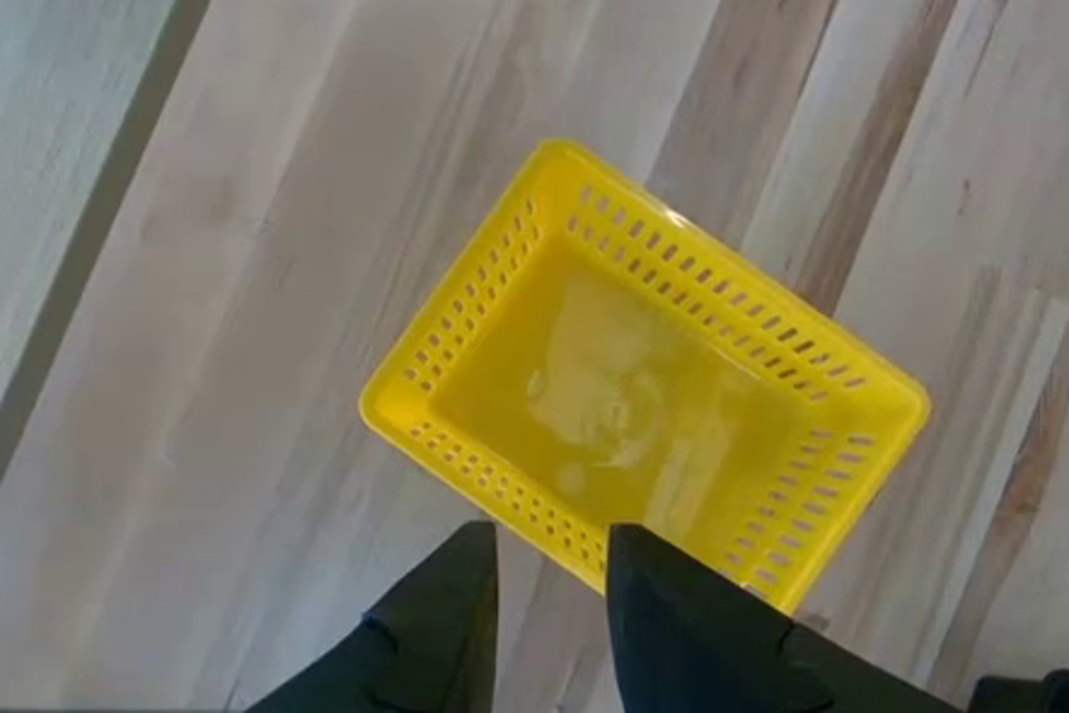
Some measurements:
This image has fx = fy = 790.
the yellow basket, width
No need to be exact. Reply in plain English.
The real width of the yellow basket is roughly 15 cm.
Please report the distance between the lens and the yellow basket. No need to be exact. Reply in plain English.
The yellow basket lies at roughly 31 cm from the camera.
